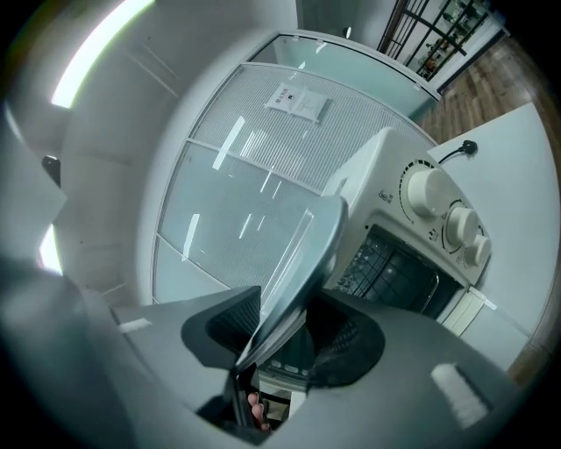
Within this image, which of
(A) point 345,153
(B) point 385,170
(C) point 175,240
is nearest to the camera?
(B) point 385,170

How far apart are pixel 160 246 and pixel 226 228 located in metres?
1.028

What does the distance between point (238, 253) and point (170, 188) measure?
3.426ft

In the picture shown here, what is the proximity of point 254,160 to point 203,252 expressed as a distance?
0.942m

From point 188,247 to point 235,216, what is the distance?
0.648 m

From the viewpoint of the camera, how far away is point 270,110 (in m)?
0.906

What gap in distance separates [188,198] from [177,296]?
1.235 meters

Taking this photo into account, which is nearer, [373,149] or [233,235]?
[373,149]

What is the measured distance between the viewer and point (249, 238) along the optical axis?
1.027 meters

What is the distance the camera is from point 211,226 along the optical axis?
1.082 metres

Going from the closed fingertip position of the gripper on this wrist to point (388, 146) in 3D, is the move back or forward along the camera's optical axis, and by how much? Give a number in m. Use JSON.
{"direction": "back", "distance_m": 0.034}

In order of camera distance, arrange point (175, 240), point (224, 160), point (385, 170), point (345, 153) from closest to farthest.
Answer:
point (385, 170) < point (345, 153) < point (224, 160) < point (175, 240)

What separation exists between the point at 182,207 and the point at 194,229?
26.5 cm

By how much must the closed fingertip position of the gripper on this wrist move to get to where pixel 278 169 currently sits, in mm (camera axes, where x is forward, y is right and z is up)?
(832, -26, 443)

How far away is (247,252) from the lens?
3.419ft

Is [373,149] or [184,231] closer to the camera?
[373,149]

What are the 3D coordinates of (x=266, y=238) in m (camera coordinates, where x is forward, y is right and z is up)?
(1.004, -0.129, -0.128)

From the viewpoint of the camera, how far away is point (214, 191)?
3.445 ft

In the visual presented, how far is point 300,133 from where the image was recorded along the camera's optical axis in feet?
2.906

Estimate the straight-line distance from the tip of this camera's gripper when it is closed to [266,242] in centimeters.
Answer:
91.2

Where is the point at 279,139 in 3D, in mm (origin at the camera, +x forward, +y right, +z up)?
(918, -28, 633)

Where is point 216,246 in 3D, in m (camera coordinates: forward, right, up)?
(1.090, -0.583, -0.217)

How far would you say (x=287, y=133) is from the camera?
901mm

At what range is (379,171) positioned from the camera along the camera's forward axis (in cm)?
7.8

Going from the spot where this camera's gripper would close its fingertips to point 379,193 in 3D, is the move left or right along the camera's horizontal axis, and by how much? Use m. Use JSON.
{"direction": "right", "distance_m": 0.075}

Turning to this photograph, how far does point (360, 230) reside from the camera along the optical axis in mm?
99
